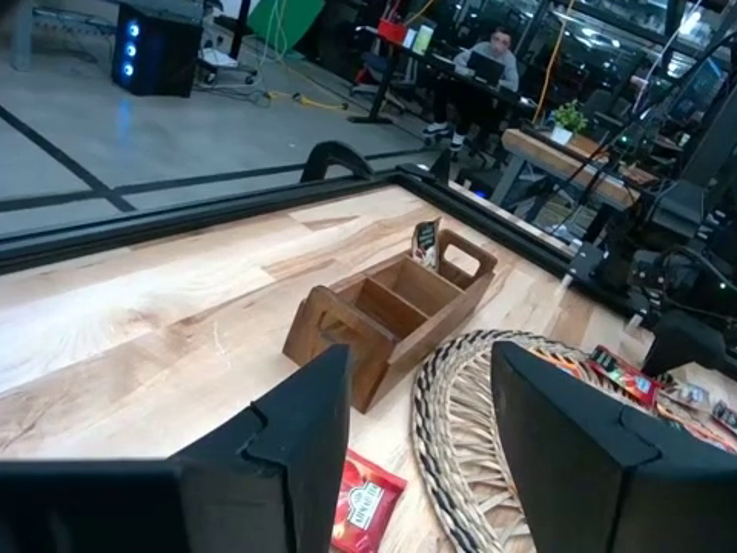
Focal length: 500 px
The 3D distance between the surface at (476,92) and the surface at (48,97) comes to two hundred seventy-eight centimetres.
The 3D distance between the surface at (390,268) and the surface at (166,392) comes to twenty-two centimetres.
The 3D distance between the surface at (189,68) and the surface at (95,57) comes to sixty-eight centimetres.
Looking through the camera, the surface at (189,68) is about three hundred forty-three centimetres away.
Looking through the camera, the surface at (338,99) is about four hundred sixty-two centimetres away.
